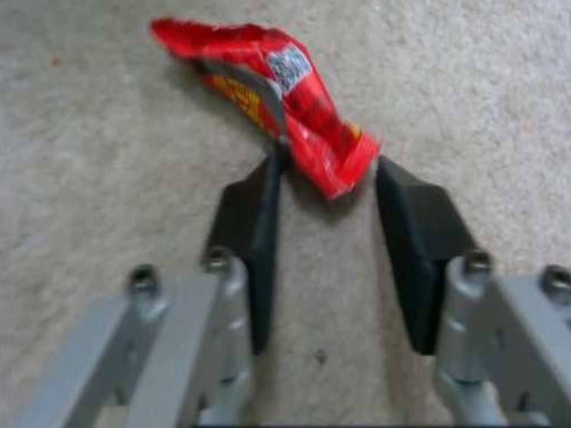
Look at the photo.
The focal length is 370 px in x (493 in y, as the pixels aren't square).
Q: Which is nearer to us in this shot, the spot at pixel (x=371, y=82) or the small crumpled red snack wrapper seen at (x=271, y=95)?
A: The small crumpled red snack wrapper seen at (x=271, y=95)
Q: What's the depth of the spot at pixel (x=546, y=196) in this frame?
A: 154 mm
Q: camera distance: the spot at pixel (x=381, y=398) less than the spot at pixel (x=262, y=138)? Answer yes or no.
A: Yes
